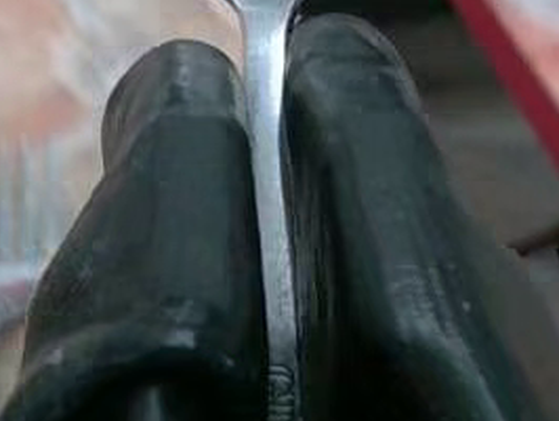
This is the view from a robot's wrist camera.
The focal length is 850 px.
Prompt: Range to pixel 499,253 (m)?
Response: 0.076 m.

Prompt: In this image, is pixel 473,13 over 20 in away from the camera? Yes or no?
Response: No.

